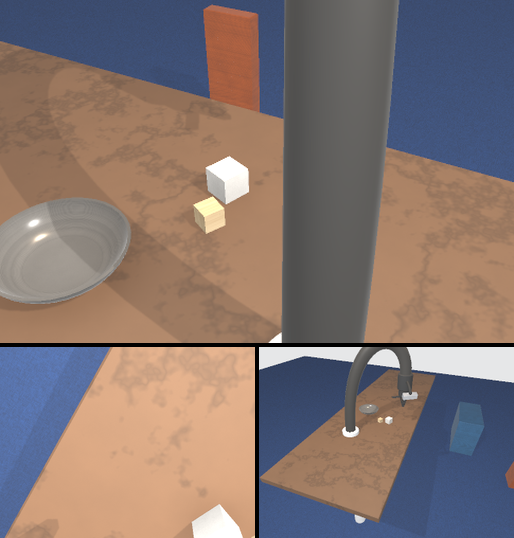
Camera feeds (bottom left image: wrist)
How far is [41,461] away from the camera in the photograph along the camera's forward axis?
1.320 m

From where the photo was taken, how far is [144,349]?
0.218m

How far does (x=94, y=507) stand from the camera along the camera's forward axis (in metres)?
0.278

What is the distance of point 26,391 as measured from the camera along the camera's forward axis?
1206 mm

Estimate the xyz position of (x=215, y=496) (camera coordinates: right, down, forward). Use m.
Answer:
(0.080, 0.049, 0.258)

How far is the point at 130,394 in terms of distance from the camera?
23.3 cm

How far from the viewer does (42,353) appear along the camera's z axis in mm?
1140

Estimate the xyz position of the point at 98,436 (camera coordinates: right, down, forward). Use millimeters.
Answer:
(-24, -6, 250)

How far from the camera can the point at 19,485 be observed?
1.378m

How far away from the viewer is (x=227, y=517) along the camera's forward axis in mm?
252

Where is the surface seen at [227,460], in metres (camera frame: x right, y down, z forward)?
(0.086, 0.016, 0.244)

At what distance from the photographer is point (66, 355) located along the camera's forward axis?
1.129 metres
